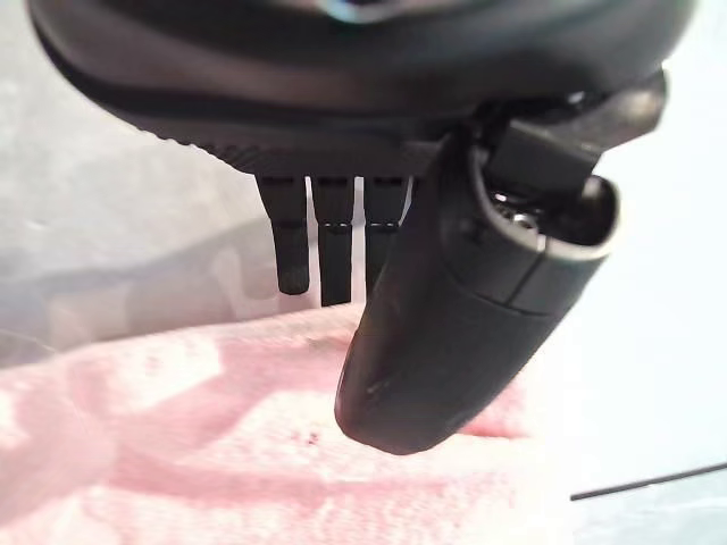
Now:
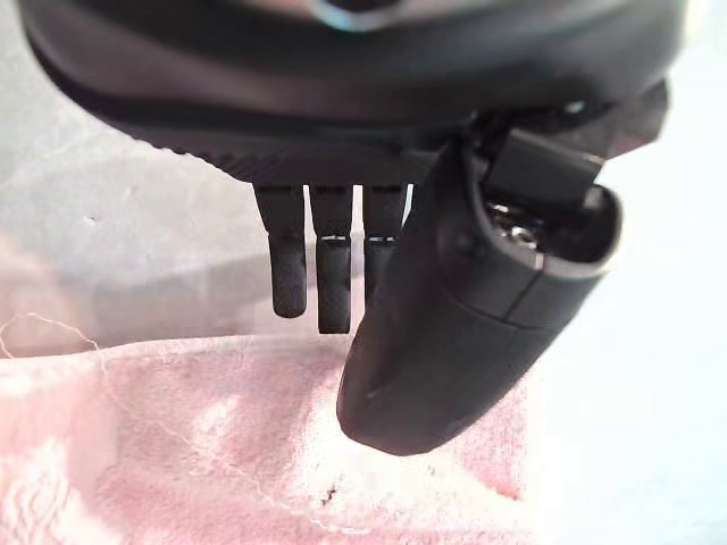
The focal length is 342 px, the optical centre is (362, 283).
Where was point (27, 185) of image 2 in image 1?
[29, 69]
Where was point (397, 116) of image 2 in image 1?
on the gripper
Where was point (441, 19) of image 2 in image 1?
on the gripper
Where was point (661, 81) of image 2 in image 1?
on the gripper
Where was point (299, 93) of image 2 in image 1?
on the gripper
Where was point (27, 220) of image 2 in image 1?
[25, 112]
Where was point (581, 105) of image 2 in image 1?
on the gripper
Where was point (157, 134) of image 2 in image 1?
on the gripper
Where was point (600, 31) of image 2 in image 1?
on the gripper
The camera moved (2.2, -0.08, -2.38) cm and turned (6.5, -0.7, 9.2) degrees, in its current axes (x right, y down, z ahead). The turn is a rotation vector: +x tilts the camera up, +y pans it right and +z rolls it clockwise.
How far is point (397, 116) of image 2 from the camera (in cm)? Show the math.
In image 1: it moves with the camera, so can't triangulate
Depth ≈ 5.5 cm
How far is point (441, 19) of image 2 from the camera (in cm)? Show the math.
In image 1: it moves with the camera, so can't triangulate
Depth ≈ 4.7 cm
